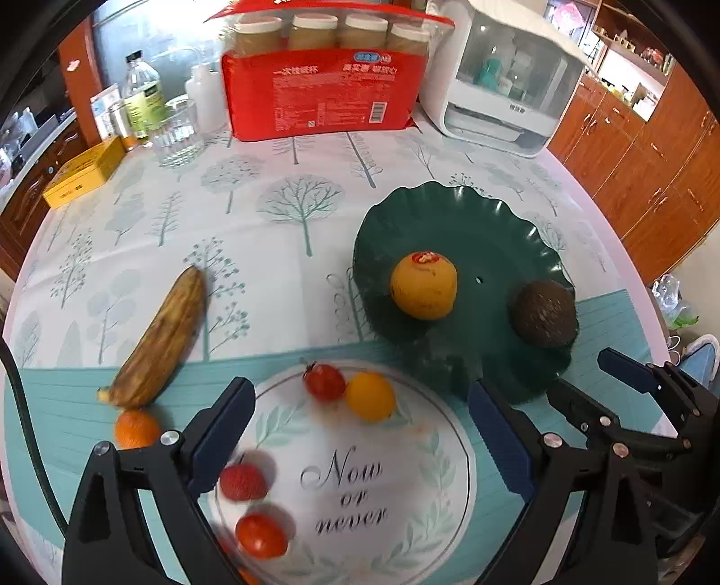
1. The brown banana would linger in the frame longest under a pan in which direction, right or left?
left
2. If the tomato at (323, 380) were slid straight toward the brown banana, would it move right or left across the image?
left
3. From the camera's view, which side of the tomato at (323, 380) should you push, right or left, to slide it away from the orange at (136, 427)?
left
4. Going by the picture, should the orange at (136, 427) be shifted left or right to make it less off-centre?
right
